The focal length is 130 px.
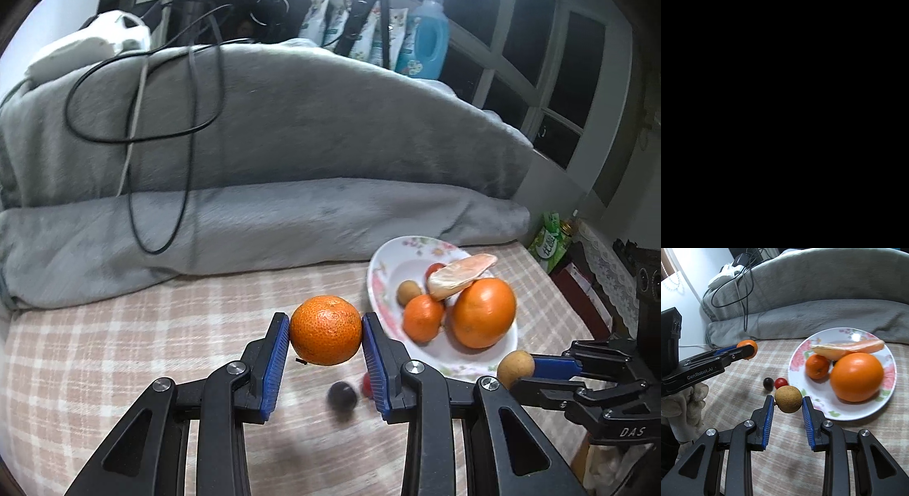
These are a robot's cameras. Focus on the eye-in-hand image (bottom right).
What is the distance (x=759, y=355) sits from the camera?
316 millimetres

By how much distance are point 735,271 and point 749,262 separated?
0.11 meters

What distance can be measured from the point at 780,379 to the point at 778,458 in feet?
0.43

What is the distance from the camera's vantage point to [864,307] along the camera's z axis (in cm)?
19.2

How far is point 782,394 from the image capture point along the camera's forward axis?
114mm

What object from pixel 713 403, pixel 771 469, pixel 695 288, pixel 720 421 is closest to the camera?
pixel 771 469

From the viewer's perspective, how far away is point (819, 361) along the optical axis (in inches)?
7.21

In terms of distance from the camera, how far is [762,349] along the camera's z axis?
324 mm

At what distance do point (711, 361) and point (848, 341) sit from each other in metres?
0.23

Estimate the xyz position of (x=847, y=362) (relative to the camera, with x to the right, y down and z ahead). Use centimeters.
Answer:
(7.5, -1.1, 14.0)

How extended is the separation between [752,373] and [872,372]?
0.796ft

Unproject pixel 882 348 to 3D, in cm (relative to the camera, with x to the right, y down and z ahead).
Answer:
(13.4, -3.1, 13.4)

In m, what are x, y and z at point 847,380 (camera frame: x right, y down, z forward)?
(0.071, 0.010, 0.133)

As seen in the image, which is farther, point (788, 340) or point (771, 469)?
point (788, 340)

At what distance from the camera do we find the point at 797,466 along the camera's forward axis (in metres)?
0.14

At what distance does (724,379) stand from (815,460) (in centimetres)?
28.3

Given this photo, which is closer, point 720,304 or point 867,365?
point 867,365

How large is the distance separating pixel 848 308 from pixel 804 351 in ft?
0.43

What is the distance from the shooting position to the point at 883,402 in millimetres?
119

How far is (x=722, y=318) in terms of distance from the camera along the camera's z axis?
41.0 cm

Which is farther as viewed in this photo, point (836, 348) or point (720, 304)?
point (720, 304)

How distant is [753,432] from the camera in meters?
0.07

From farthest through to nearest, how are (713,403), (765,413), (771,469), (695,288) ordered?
(695,288)
(713,403)
(771,469)
(765,413)
